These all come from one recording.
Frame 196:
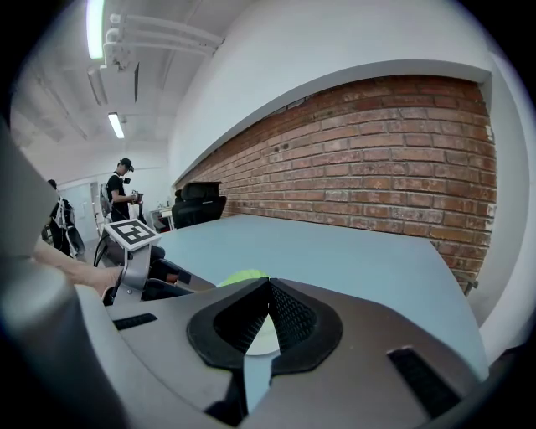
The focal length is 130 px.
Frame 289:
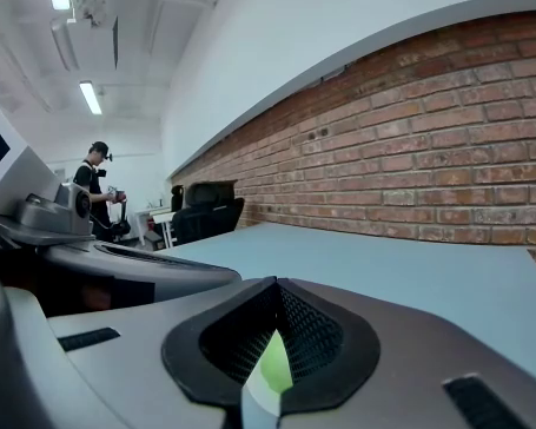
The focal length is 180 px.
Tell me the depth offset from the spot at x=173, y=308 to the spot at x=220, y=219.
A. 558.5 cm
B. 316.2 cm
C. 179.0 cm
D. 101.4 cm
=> D.
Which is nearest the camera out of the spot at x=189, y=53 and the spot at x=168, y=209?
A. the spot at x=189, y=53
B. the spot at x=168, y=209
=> A.
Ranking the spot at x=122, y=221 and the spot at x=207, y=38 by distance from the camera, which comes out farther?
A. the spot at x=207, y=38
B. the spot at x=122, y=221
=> B.
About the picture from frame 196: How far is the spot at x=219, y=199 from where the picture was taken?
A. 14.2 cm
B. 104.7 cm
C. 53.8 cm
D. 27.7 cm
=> B.
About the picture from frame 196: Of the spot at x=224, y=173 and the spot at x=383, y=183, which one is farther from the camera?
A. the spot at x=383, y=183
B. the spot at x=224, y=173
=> B.
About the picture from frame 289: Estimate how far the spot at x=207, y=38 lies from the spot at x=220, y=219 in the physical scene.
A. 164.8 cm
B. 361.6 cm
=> A.
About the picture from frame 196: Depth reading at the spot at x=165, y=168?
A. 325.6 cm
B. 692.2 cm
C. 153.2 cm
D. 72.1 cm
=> A.
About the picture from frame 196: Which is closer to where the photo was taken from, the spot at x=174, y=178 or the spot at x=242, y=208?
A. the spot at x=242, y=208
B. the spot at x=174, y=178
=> A.
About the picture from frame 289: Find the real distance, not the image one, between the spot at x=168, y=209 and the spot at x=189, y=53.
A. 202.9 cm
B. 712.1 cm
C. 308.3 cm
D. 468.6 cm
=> C.
